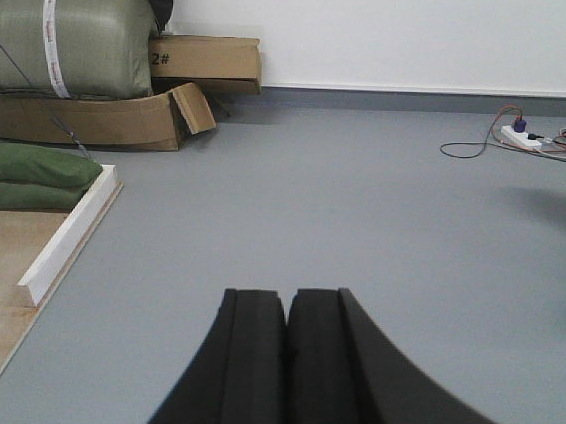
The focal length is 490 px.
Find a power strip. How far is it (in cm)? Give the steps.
Location: (519, 139)
Edge pixels: (501, 128), (539, 147)
Apparent span = sqrt((539 - 501)**2 + (147 - 128)**2) = 42 px
True span ~ 19.5 cm
Depth = focal length * true span / apparent span = 490 * 19.5 / 42 = 227.5 cm
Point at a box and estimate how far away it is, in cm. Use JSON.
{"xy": [223, 64], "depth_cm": 222.6}
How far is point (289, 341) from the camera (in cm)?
11.4
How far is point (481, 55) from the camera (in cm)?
242.1
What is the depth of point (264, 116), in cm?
252.6
